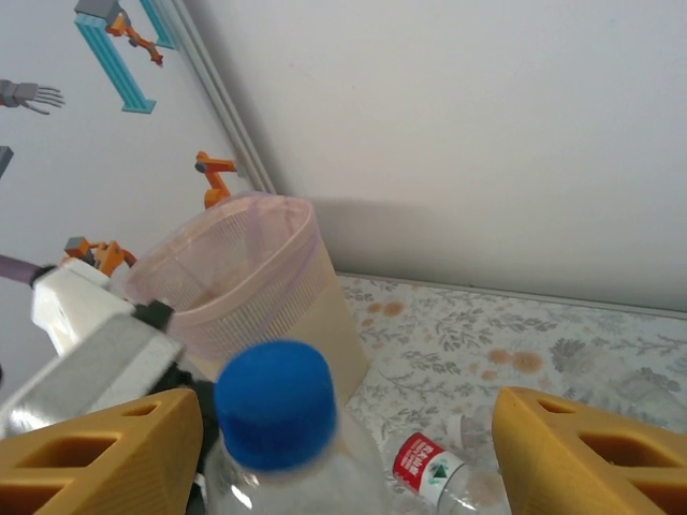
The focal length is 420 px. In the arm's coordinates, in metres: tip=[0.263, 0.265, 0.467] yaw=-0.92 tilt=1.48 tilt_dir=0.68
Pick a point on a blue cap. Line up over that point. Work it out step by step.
Blue cap: at (274, 402)
Going straight down, the gripper lands: below the picture
Offset right in the picture ≈ -0.017 m
Offset up in the picture ≈ 0.006 m
Picture right, in the arm's axes = (cos(yaw), sin(yaw)) = (cos(-0.92), sin(-0.92)) = (0.606, -0.796)
Picture up, in the arm's axes = (-sin(yaw), cos(yaw)) = (0.796, 0.606)
Move = offset right · picture right + offset up · picture up = -0.017 · (0.606, -0.796) + 0.006 · (0.796, 0.606) = (-0.006, 0.017) m
Target = tip + move = (0.263, 0.265) + (-0.006, 0.017) = (0.257, 0.282) m
Length of the move = √((-0.006)² + 0.017²) = 0.018 m
Already lined up (within 0.02 m)? 0.018 < 0.02, so yes
